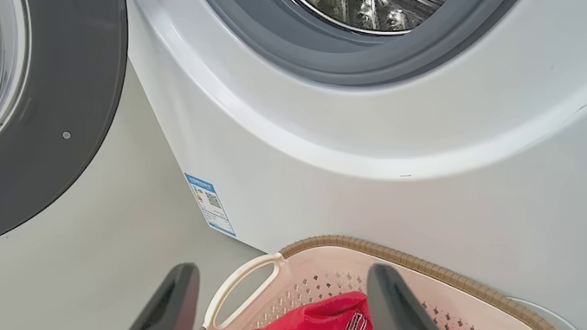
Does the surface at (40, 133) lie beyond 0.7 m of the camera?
No.

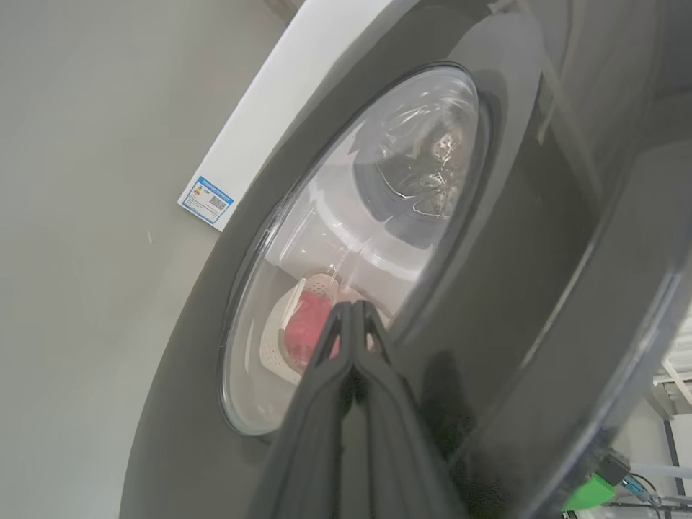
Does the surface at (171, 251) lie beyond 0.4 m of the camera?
Yes.

